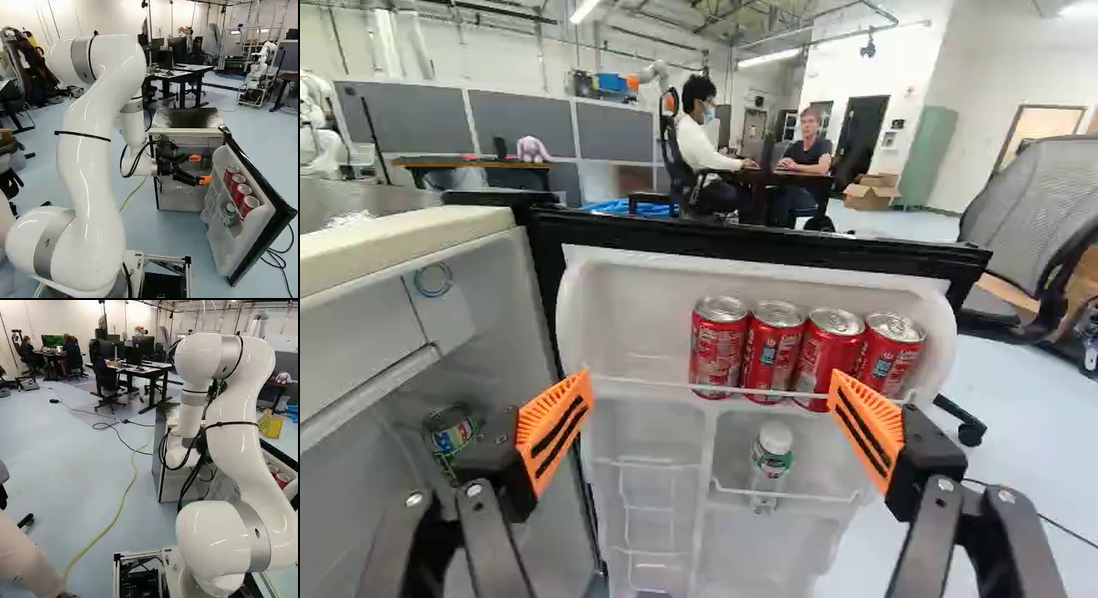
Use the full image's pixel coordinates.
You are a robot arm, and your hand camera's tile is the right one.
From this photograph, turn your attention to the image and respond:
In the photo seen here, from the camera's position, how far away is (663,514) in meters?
0.425

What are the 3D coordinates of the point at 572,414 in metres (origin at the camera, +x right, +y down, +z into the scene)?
(-0.073, 0.054, 0.154)

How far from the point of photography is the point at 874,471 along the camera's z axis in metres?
0.131

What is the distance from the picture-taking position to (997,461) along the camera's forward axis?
3.373ft

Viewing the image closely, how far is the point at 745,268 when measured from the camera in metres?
0.301

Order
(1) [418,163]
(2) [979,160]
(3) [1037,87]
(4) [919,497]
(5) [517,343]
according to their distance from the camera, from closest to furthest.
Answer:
(4) [919,497] → (5) [517,343] → (1) [418,163] → (3) [1037,87] → (2) [979,160]

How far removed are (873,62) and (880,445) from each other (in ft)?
26.694

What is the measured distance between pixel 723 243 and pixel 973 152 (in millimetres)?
8067

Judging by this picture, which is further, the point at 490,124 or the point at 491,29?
the point at 491,29

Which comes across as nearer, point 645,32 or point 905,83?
point 905,83

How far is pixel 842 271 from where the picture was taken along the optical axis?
0.998 ft

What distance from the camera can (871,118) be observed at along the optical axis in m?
6.113

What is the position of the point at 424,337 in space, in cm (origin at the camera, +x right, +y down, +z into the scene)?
(-30.7, 2.9, 31.1)

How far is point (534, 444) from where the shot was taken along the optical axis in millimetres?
121

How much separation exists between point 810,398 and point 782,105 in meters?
8.658

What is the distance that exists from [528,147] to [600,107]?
1.024 metres

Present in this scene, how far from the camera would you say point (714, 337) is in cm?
28.5

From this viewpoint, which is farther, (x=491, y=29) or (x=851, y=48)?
(x=851, y=48)

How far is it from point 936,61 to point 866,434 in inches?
304.55

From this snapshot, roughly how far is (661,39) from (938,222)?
6.826 metres

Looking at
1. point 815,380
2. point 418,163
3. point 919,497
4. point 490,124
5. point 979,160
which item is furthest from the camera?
point 979,160

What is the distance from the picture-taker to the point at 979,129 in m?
5.565

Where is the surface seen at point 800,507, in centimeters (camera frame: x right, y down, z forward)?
(12.3, 27.4, 41.2)
